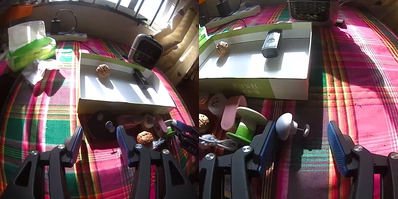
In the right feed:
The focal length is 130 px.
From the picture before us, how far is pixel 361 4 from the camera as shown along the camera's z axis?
1.176ft

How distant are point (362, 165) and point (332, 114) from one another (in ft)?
0.256

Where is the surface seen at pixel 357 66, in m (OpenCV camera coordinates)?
(0.089, -0.048, 0.174)

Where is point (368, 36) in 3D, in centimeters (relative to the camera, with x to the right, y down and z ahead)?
(15.5, -13.8, 23.0)

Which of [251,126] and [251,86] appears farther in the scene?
[251,86]

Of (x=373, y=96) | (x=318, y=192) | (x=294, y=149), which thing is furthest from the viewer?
(x=373, y=96)

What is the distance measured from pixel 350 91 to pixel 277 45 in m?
0.124

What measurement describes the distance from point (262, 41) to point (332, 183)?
0.849 feet

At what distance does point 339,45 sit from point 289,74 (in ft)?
0.364

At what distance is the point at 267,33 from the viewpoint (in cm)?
22.5

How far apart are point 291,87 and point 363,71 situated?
4.45 inches

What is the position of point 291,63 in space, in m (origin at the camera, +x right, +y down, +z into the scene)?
(-0.010, -0.054, 0.185)

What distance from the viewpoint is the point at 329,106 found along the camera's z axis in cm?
14.1

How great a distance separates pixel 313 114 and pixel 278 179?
0.247ft

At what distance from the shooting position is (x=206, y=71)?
200 millimetres

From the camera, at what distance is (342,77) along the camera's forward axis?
0.539 ft

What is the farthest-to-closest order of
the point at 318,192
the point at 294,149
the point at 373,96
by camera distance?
the point at 373,96 > the point at 294,149 > the point at 318,192

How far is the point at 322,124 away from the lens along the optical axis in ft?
0.427

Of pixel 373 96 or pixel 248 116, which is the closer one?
pixel 248 116

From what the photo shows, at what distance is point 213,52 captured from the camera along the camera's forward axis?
0.240 metres

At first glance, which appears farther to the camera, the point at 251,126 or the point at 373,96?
the point at 373,96

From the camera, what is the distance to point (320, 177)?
0.100 metres

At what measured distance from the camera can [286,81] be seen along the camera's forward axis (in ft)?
0.397
